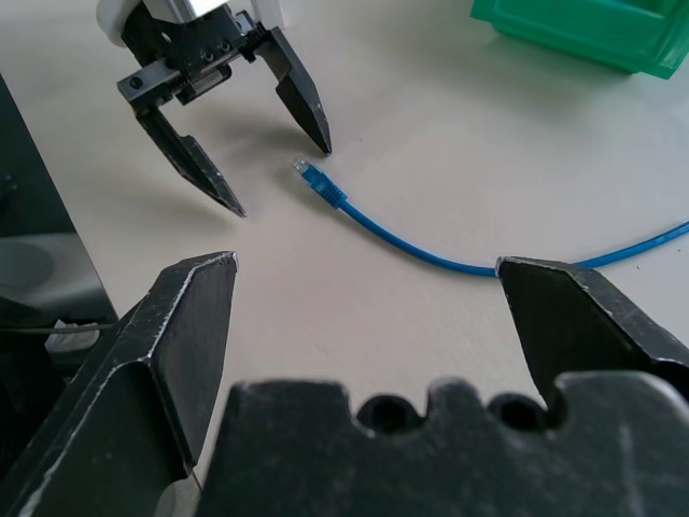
pixel [329, 121] distance from lens: 274 millimetres.
true distance pixel [354, 302] to pixel [264, 226]: 68 millimetres.
measured depth of pixel [347, 354]: 210 millimetres.
pixel [418, 364] vs pixel [590, 134] closest: Pixel [418, 364].
greater camera distance (pixel [141, 325], pixel [264, 226]): Pixel [264, 226].
Euclidean distance pixel [590, 134] to pixel [418, 364]: 176 millimetres.
